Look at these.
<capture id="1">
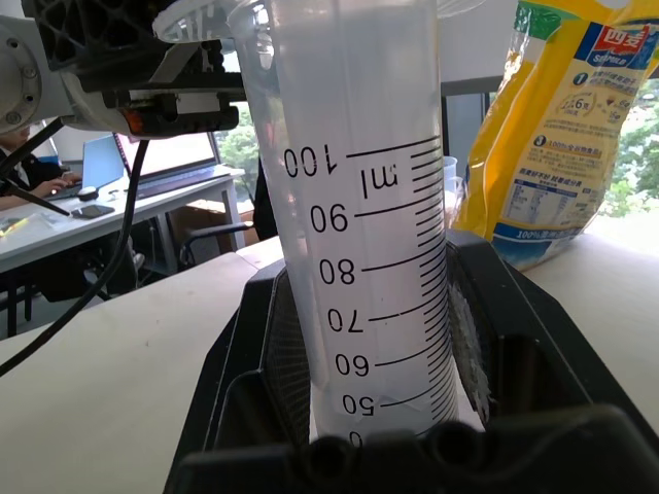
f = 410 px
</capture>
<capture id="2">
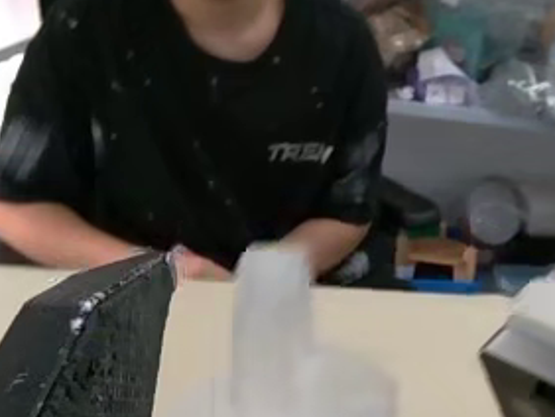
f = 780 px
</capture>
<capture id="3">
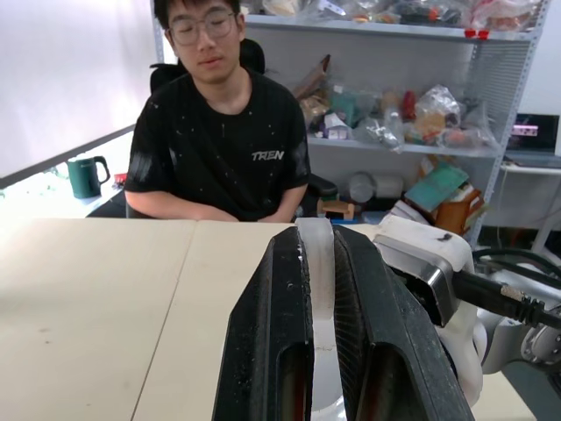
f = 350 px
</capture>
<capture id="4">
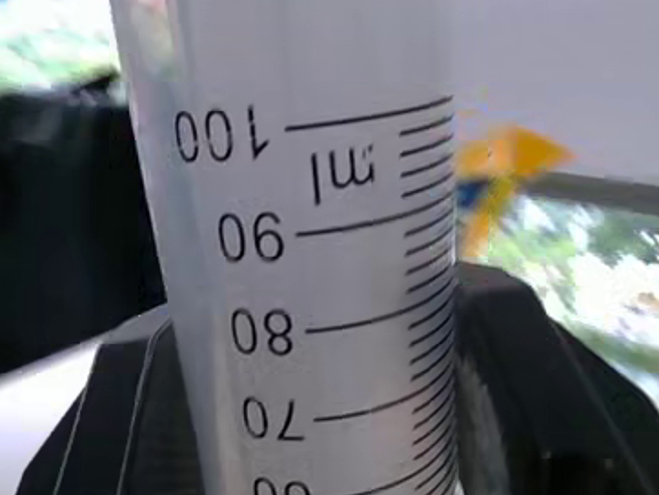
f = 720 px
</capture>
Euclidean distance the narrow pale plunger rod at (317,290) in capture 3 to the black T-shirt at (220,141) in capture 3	0.808 m.
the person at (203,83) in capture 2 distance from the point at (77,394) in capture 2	0.843 m.
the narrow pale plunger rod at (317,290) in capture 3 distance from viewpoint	0.093 m.
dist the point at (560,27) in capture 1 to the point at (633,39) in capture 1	0.049 m.
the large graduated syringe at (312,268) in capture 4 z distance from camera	0.069 m.
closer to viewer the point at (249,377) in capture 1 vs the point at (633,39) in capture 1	The point at (249,377) in capture 1.
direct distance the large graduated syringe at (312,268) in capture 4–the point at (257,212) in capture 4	0.008 m.
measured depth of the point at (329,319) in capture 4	0.071 m.
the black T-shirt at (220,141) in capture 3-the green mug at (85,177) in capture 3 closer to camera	The black T-shirt.
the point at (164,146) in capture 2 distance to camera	0.918 m.
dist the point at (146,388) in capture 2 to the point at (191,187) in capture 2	0.847 m.
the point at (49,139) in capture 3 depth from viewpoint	1.002 m.
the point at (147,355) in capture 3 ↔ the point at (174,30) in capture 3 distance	0.633 m.
